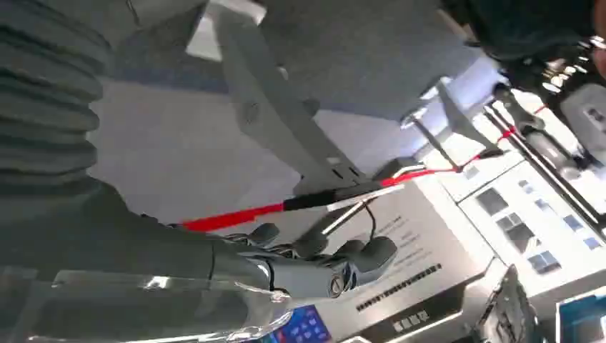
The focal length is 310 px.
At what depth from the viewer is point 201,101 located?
183.9 centimetres

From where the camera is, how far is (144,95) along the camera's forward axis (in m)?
1.593

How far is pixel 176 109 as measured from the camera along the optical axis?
1.805m

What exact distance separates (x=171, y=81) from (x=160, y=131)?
1.418ft

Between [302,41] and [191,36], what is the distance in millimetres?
673

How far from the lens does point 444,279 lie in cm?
522.6

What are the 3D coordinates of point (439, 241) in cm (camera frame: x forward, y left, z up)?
(532.1, -235.7, -116.5)

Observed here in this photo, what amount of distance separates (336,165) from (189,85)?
1040mm

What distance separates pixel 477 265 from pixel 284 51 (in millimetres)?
4790

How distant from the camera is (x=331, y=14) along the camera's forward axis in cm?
173.2

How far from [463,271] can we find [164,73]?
17.305 ft

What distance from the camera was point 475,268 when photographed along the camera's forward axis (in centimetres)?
493.4

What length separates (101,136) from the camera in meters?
1.704

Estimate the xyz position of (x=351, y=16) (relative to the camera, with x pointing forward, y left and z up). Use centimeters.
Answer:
(182.5, -28.4, 93.2)

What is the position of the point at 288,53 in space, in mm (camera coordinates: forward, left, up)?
(1846, 90, 722)

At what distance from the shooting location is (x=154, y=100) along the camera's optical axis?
1660 mm

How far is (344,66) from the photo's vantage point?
2.238 meters
